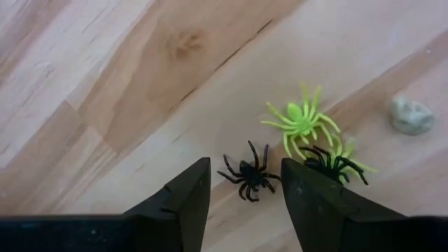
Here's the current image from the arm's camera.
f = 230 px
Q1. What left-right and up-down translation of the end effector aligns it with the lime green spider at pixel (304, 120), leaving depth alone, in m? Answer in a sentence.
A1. Go 0.026 metres to the right and 0.023 metres up.

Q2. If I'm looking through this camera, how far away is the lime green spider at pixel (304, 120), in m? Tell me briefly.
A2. Roughly 0.103 metres from the viewpoint.

